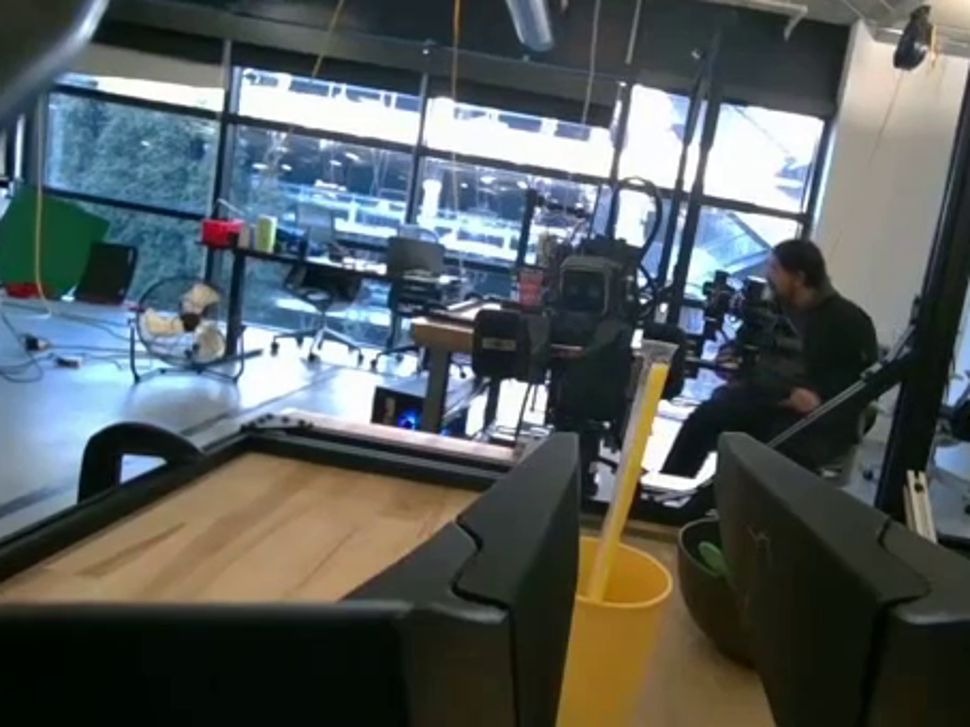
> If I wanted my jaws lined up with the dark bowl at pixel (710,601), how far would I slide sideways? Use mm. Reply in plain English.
75 millimetres to the right, more or less.
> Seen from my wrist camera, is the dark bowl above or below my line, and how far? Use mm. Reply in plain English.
Shift 283 millimetres down to line up.
